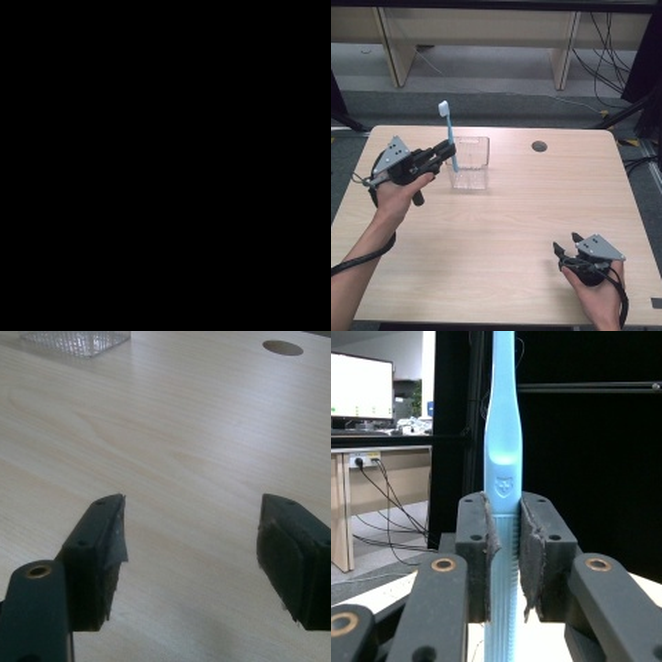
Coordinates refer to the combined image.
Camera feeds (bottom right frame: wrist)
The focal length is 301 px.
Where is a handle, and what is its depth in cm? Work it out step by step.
Pixel: (501, 502)
Edges: (487, 496), (520, 496)
Apparent span = 520 − 487 = 33 px
Physical span ≈ 1.1 cm
Distance from the camera = focal length × physical span ÷ apparent span = 301 × 1.1 ÷ 33 = 10.0 cm
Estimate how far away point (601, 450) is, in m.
1.071
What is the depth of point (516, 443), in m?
0.095
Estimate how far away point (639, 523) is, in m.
1.021
